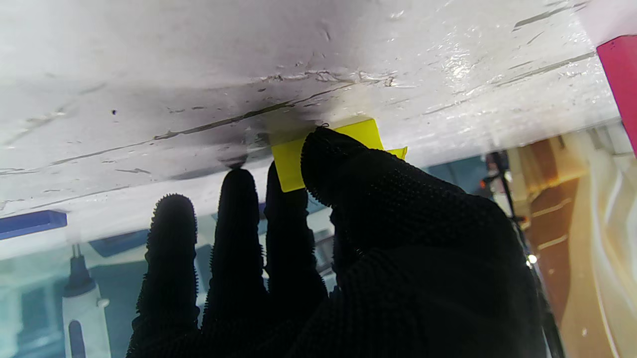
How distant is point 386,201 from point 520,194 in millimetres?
1306

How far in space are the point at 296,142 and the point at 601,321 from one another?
5.917ft

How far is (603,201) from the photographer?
53.13 inches

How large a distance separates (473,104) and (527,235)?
124.0cm

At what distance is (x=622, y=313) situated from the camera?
1.24m

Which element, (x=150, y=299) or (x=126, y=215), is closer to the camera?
(x=150, y=299)

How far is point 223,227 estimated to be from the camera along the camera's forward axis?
10.5cm

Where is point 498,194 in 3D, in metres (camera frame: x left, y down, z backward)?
(-0.702, 0.056, -1.005)

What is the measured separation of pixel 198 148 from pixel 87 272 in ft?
1.67

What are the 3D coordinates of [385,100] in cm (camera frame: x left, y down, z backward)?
(-2.6, -2.7, -9.4)

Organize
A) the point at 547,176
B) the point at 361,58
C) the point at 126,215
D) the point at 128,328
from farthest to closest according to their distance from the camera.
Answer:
1. the point at 547,176
2. the point at 128,328
3. the point at 126,215
4. the point at 361,58

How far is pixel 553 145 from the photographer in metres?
1.24

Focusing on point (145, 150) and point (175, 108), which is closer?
point (175, 108)

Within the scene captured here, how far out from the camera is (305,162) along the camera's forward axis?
87 millimetres

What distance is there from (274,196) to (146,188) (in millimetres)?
58

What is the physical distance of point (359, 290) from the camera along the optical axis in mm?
49

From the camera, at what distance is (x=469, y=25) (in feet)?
0.19

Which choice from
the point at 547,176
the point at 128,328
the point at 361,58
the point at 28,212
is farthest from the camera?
the point at 547,176

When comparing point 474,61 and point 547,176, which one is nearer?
point 474,61

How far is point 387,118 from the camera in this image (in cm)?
11.7

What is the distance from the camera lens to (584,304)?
3.800ft

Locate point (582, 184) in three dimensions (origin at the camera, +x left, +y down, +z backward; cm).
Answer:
(-131.4, 2.3, -129.1)

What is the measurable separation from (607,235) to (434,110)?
1.88m
